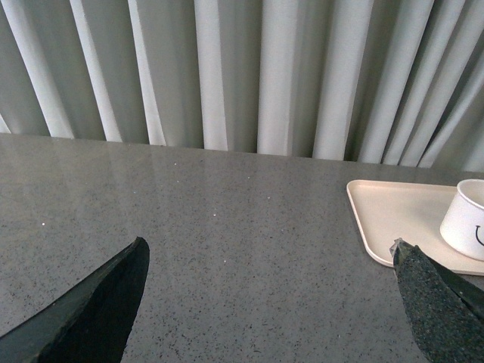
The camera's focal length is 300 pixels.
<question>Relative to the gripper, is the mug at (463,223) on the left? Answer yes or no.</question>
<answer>No.</answer>
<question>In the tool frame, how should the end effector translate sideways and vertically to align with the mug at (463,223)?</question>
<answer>29 centimeters to the right and 18 centimeters down.</answer>
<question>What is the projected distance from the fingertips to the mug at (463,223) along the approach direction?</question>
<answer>Roughly 25 centimeters.</answer>
